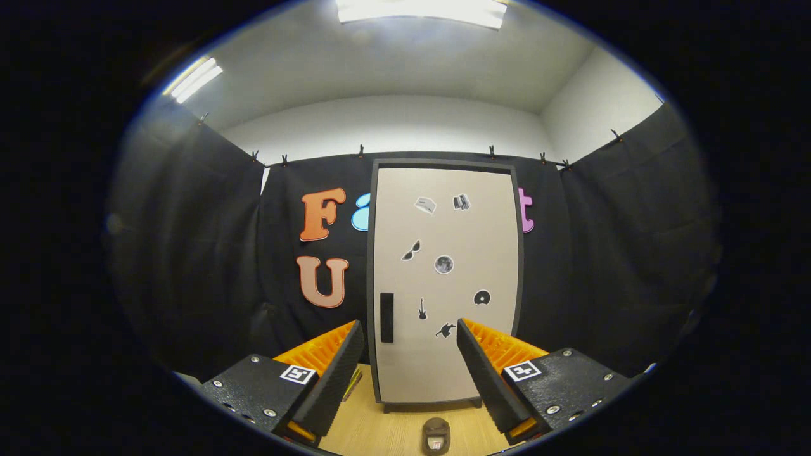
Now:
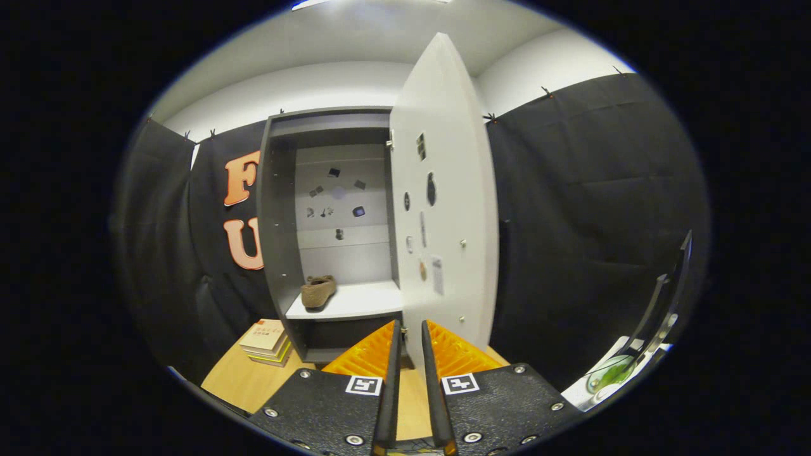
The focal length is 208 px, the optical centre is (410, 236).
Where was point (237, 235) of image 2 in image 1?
[311, 272]
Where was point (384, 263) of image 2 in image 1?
hidden
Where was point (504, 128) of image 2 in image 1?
[579, 177]
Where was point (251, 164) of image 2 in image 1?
[331, 202]
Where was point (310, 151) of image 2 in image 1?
hidden
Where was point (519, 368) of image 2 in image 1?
on the gripper
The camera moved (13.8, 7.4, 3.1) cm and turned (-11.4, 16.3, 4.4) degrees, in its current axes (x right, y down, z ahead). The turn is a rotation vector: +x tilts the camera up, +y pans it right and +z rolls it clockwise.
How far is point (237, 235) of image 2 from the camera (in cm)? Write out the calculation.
In image 1: (311, 272)
Lens distortion: too large to triangulate
Estimated depth: about 75.7 cm
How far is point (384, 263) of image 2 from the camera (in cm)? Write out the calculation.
In image 1: hidden, so can't triangulate
Estimated depth: about 76.2 cm
